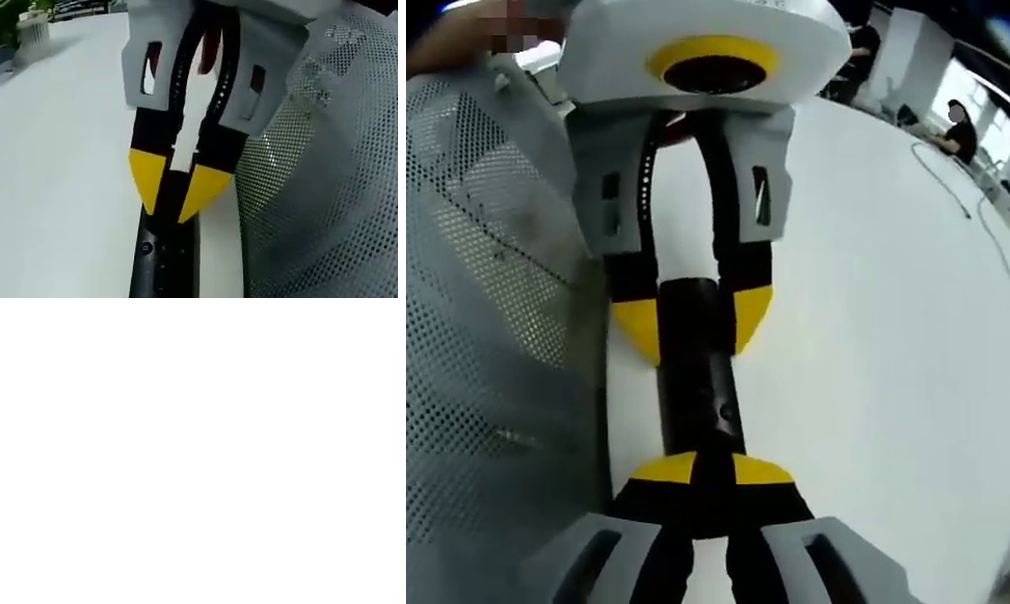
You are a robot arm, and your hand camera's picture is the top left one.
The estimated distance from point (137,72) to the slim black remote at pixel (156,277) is 0.108 m.
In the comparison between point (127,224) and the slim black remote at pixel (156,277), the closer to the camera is the slim black remote at pixel (156,277).
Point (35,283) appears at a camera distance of 0.094 m.
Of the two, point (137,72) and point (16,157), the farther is point (16,157).
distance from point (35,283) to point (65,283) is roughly 0.024 m
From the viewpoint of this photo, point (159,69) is 0.096 m away.
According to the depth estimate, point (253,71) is 0.096 m from the camera.
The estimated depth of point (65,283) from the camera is 0.101 m.
